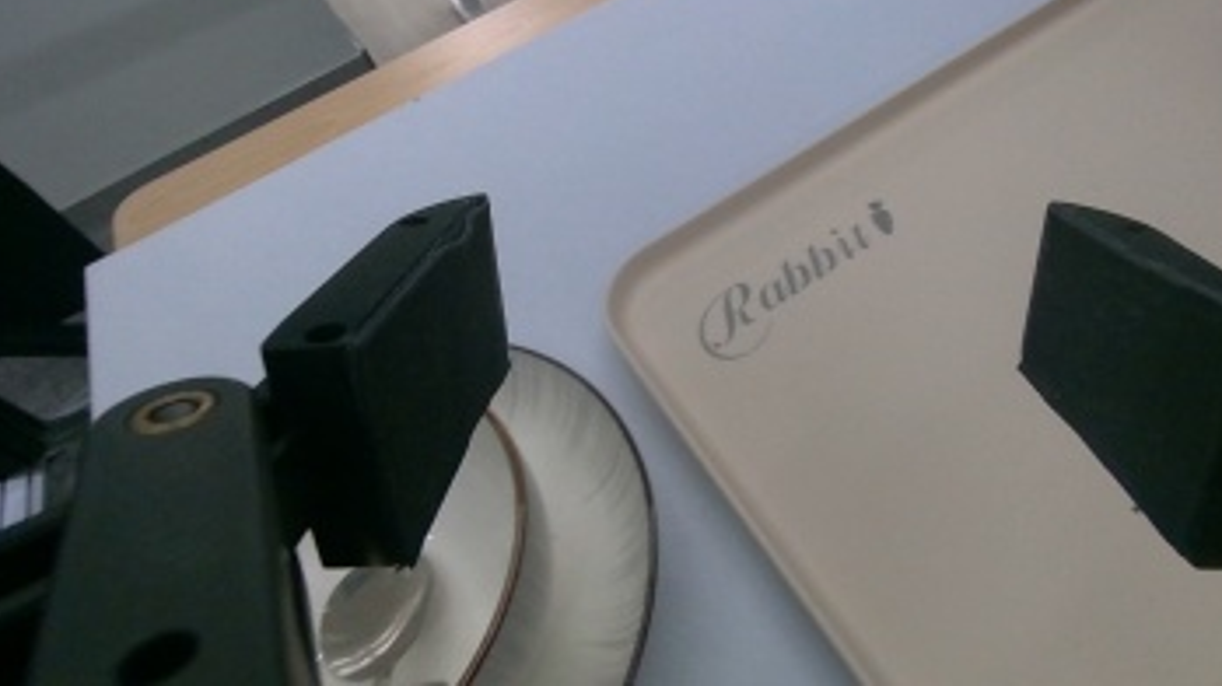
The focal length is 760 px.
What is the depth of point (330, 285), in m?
0.083
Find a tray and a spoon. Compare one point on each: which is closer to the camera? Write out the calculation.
Tray: at (1216, 99), depth ≈ 33.8 cm
Spoon: at (376, 603), depth ≈ 21.9 cm
Comparison: 21.9 < 33.8
Closer to the camera: spoon
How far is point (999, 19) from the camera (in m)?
0.411
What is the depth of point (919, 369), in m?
0.280
